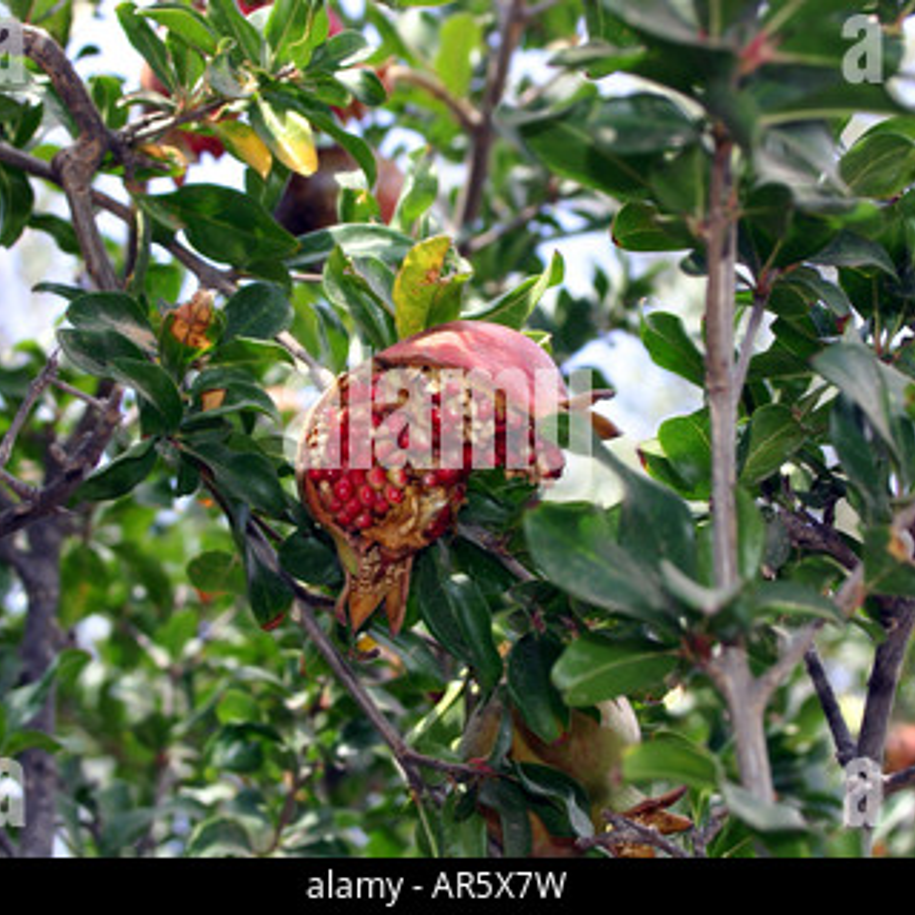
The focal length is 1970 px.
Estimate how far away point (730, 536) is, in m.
0.52
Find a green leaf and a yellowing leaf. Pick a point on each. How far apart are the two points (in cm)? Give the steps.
Green leaf: pixel (610, 141), depth ≈ 53.1 cm
Yellowing leaf: pixel (427, 287), depth ≈ 65.6 cm
Gap in the image plane ≈ 5.7 cm
Depth gap = 65.6 − 53.1 = 12.5 cm
Straight-line distance = √(gap in the image plane² + depth gap²) = √(5.7² + 12.5²) = 13.7 cm
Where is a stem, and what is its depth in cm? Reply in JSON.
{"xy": [724, 464], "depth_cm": 52.6}
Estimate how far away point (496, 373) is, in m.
0.62
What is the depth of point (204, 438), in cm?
67.2
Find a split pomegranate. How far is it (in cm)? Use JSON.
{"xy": [421, 447], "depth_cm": 63.3}
